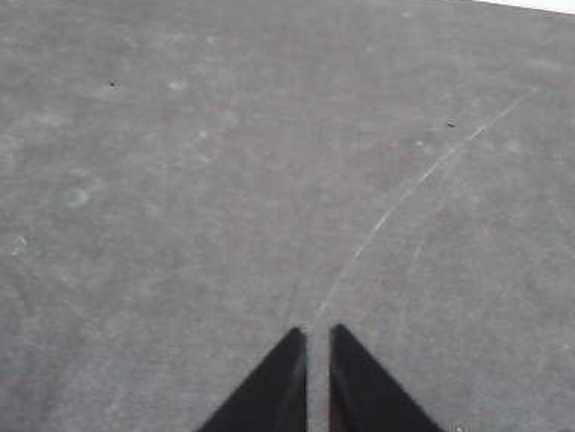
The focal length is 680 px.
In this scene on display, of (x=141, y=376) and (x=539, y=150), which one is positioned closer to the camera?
(x=141, y=376)

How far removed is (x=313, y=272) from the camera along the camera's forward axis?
319 millimetres

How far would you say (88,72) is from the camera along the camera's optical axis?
449 millimetres

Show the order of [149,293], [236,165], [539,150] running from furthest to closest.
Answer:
[539,150], [236,165], [149,293]

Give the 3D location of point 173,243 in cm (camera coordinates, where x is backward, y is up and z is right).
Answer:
(-32.4, -1.3, -5.4)

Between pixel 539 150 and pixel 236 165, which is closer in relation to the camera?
pixel 236 165

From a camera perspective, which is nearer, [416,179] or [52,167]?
[52,167]

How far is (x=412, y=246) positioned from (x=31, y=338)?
0.181m

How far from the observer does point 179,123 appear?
413 mm

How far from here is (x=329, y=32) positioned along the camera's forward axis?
563 millimetres

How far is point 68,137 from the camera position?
0.383 meters

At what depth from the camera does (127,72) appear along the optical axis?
0.457 m

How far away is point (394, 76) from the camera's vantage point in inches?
20.04

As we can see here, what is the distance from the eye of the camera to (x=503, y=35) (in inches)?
24.24

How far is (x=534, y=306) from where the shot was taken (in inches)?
12.65

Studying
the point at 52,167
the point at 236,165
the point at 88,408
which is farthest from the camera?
the point at 236,165

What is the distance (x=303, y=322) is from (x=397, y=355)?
42 mm

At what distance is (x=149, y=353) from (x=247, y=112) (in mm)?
206

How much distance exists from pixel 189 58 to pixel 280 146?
0.418ft

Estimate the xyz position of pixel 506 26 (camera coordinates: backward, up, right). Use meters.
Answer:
(-0.637, 0.180, 0.208)

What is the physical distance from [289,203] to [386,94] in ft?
0.530

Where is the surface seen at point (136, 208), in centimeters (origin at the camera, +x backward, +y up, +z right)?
(-34.1, 0.4, -7.4)

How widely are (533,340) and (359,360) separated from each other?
22.2 centimetres
